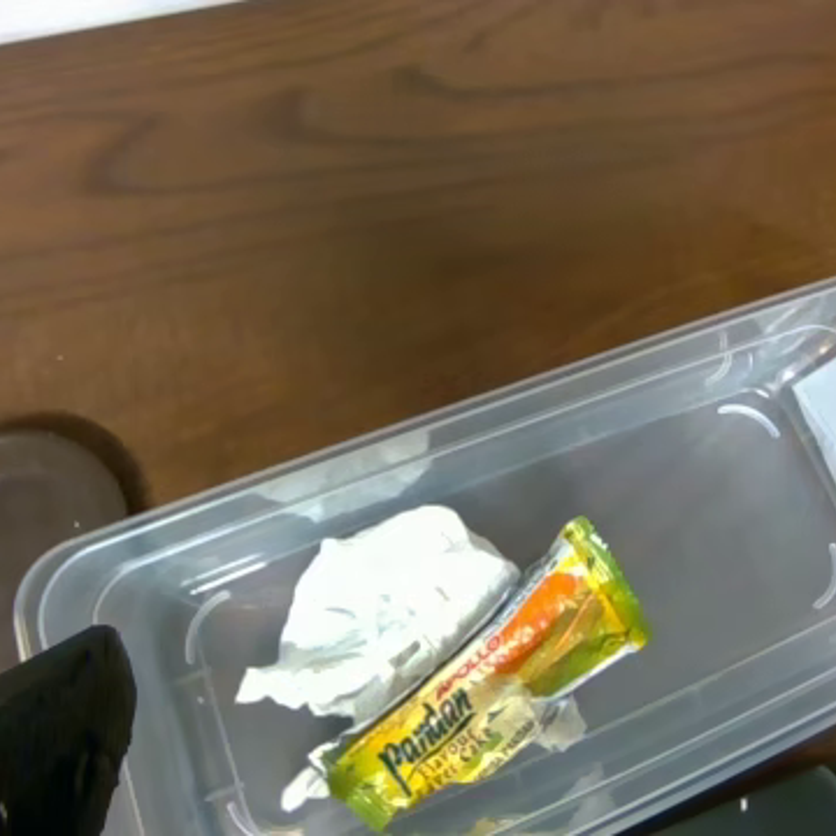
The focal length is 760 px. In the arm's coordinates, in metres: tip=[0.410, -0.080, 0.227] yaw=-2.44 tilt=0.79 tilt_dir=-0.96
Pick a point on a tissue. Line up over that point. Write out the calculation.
Tissue: pixel (382, 607)
Going straight down, the gripper lands at: (436, 692)
Error right in the image ~ -0.022 m
Error up in the image ~ 0.030 m
Image right, in the arm's axes = (cos(yaw), sin(yaw)) = (cos(-2.44), sin(-2.44)) = (-0.764, -0.645)
Image up, in the arm's axes = (-sin(yaw), cos(yaw)) = (0.645, -0.764)
Move = error right * image right + error up * image up = -0.022 * (-0.764, -0.645) + 0.030 * (0.645, -0.764) = (0.036, -0.009) m
Target = tip + move = (0.410, -0.080) + (0.036, -0.009) = (0.446, -0.089) m
Length of the move = sqrt(0.036**2 + (-0.009)**2) = 0.037 m
Lined up to begin with (within 0.02 m)? 0.037 >= 0.02, so no
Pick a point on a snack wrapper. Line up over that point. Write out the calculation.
Snack wrapper: pixel (484, 683)
Going straight down, the gripper lands at: (436, 692)
Error right in the image ~ 0.018 m
Error up in the image ~ 0.003 m
Image right, in the arm's axes = (cos(yaw), sin(yaw)) = (cos(-2.44), sin(-2.44)) = (-0.764, -0.645)
Image up, in the arm's axes = (-sin(yaw), cos(yaw)) = (0.645, -0.764)
Move = error right * image right + error up * image up = 0.018 * (-0.764, -0.645) + 0.003 * (0.645, -0.764) = (-0.012, -0.014) m
Target = tip + move = (0.410, -0.080) + (-0.012, -0.014) = (0.398, -0.094) m
Length of the move = sqrt((-0.012)**2 + (-0.014)**2) = 0.018 m
Lined up to begin with (within 0.02 m)? 0.018 < 0.02, so yes
